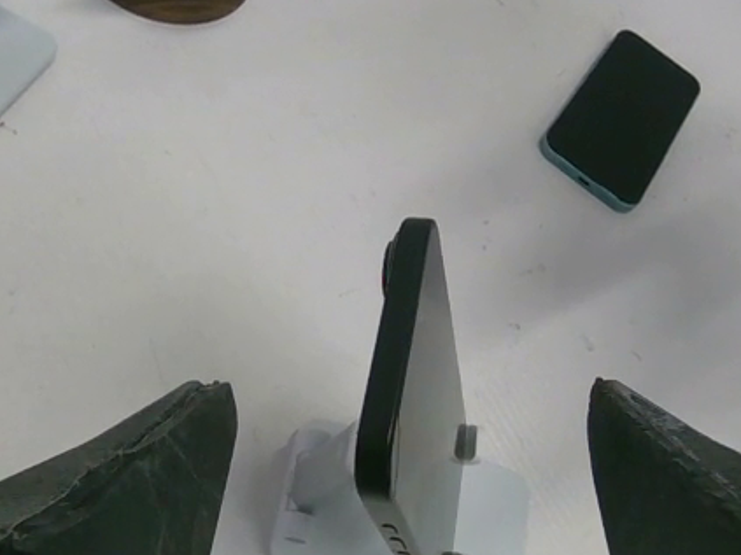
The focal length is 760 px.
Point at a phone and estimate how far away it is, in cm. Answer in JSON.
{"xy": [605, 144], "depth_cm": 45.9}
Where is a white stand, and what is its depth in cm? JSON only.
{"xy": [331, 552], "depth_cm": 30.3}
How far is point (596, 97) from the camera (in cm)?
47.5
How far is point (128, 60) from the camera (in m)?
0.375
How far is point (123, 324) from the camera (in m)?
0.317
